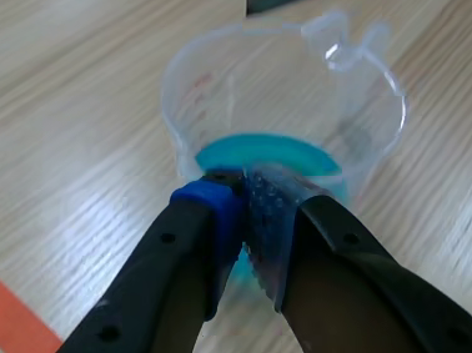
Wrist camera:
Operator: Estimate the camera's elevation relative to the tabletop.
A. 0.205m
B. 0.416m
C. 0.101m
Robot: A
